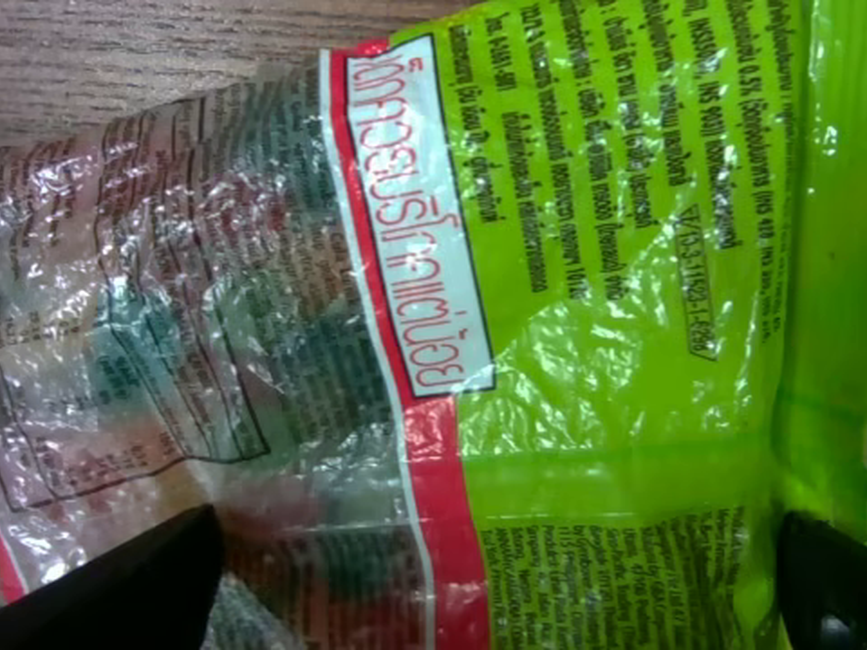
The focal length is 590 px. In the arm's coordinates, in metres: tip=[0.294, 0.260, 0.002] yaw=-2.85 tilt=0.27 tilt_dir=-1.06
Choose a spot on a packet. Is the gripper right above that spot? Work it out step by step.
Packet: at (488, 298)
Going straight down, the gripper lands at: (495, 538)
Offset right in the picture ≈ -0.001 m
Offset up in the picture ≈ 0.040 m
Picture right, in the arm's axes = (cos(yaw), sin(yaw)) = (cos(-2.85), sin(-2.85)) = (-0.958, -0.287)
Picture up, in the arm's axes = (-sin(yaw), cos(yaw)) = (0.287, -0.958)
Move = offset right * picture right + offset up * picture up = -0.001 * (-0.958, -0.287) + 0.040 * (0.287, -0.958) = (0.012, -0.038) m
Target = tip + move = (0.294, 0.260) + (0.012, -0.038) = (0.306, 0.222) m
Distance to move = sqrt(0.012^2 + (-0.038)^2) = 0.040 m
Lined up (within 0.02 m)? 0.040 >= 0.02, so no
